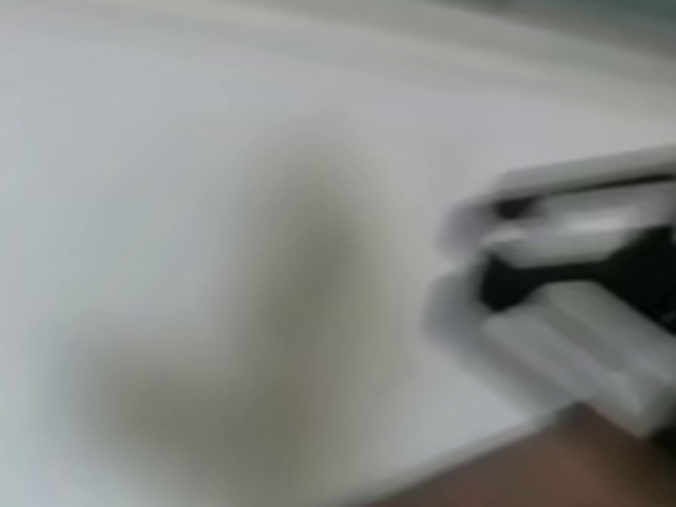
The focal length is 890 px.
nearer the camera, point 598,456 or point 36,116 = point 36,116
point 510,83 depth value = 57.3 centimeters
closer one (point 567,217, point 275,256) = point 567,217
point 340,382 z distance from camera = 60.8 centimeters
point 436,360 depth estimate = 69.2 centimeters
